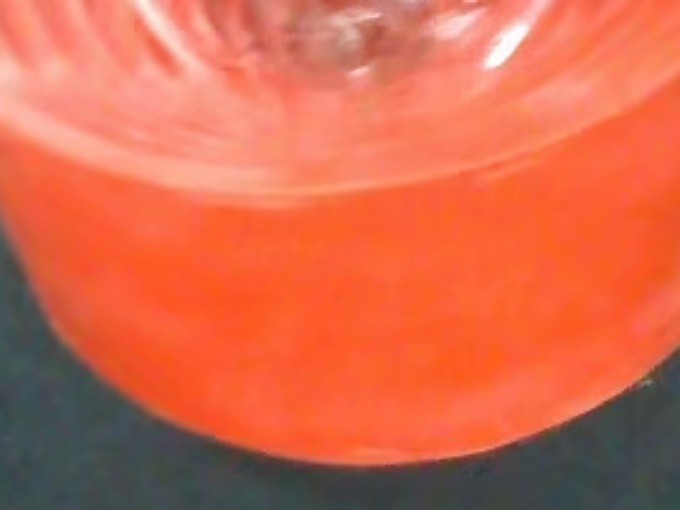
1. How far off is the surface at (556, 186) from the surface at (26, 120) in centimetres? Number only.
4.7
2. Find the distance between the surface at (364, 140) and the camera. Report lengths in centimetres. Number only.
14.5
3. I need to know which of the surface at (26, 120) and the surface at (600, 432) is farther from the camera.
surface at (600, 432)
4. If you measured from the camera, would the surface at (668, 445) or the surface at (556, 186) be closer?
surface at (556, 186)
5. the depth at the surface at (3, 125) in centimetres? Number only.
13.8
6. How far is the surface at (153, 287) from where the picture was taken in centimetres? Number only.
14.7
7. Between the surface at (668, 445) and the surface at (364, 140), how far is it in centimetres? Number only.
4.9
